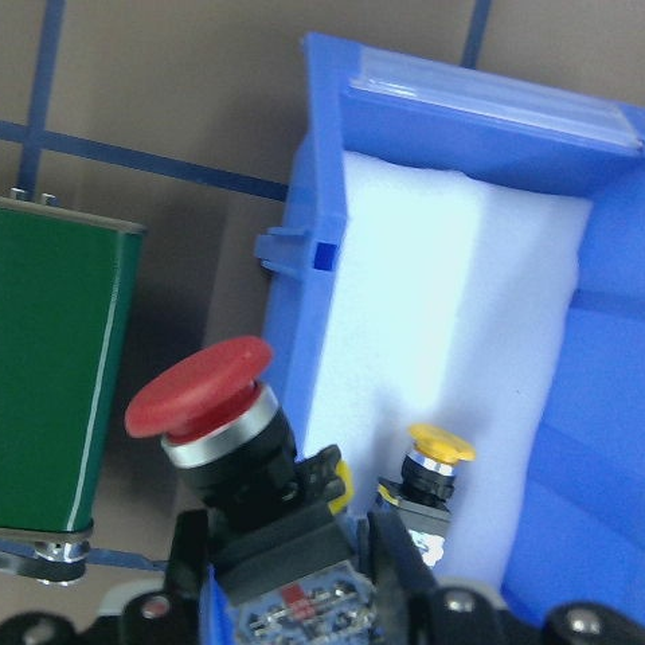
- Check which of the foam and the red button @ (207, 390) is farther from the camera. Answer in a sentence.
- The foam is farther.
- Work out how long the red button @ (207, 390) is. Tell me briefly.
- Best guess, 4.1 cm.
